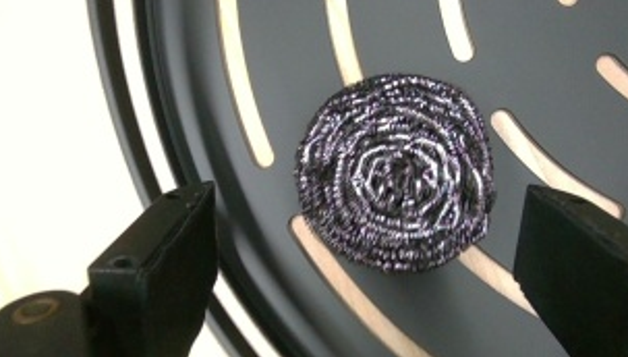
### Where along the depth axis is the point at (380, 231), counting from the camera? A rough figure will do.
0.13 m.

### Can you tell how far the point at (129, 189) is from the camera? A rough figure will do.
0.17 m.

### From this vantage point, how far off is the point at (403, 84)? A rough figure will do.
0.12 m.

### The point at (351, 328) is how far from the point at (380, 231)? A rough figure will do.
0.06 m.

### depth of the point at (351, 328)
A rough figure will do.
0.16 m.

### Work out how far the point at (222, 208) is from the camera's viewpoint. A rough figure will do.
0.17 m.

### How far does the camera sit from the point at (86, 90)? A rough figure will do.
0.17 m.

### What's the spatial distance between the point at (129, 189) and the point at (403, 84)? A rough figure will do.
0.11 m.

